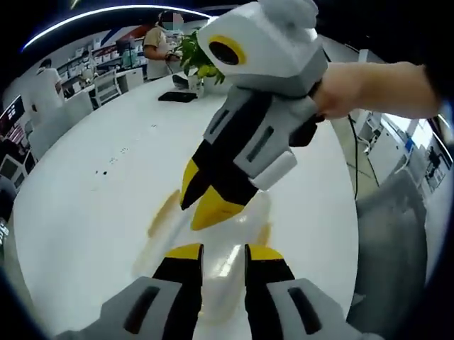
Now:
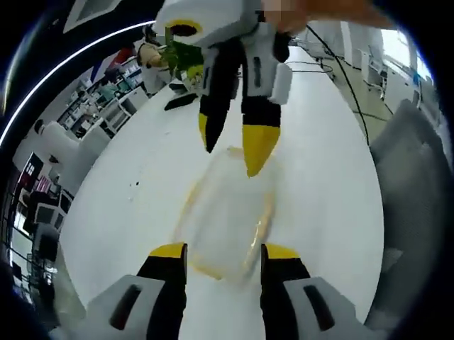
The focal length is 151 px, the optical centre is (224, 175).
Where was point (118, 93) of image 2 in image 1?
[118, 67]
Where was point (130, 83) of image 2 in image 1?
[133, 61]
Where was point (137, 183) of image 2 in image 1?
[104, 173]
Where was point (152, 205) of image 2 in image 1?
[117, 205]
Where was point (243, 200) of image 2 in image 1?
[227, 232]
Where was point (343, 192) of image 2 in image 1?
[327, 242]
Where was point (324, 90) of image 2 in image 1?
[324, 135]
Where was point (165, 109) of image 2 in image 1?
[159, 99]
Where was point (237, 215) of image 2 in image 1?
[218, 248]
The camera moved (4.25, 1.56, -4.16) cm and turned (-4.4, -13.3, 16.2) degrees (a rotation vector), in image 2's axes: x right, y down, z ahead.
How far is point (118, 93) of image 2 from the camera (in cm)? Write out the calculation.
Same point in image 1: (118, 67)
Lens distortion: too large to triangulate
Depth by eye: about 314.5 cm
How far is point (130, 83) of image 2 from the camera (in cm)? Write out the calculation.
Same point in image 1: (133, 61)
Lens distortion: too large to triangulate
Depth by eye: about 307.4 cm
